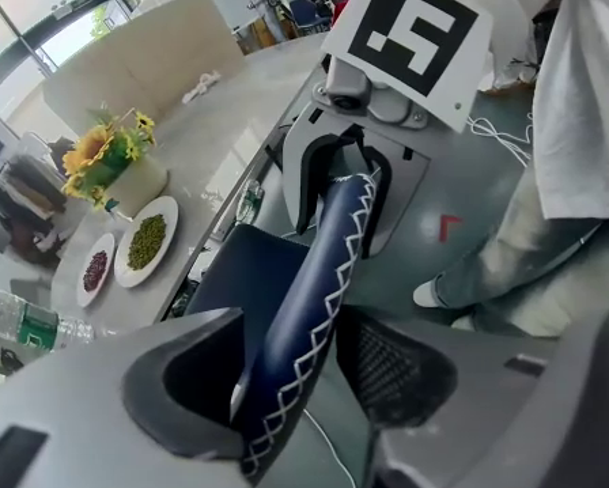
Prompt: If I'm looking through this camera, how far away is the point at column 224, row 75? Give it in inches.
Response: I'd say 23 inches.

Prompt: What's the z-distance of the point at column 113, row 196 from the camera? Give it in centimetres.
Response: Depth: 26 centimetres.

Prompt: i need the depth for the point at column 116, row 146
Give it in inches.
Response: Maybe 8 inches.

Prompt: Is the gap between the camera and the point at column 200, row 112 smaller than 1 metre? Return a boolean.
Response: True

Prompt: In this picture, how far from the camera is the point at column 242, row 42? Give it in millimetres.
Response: The depth is 2665 millimetres.

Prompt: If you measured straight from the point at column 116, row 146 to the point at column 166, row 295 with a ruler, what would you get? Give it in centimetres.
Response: My estimate is 24 centimetres.

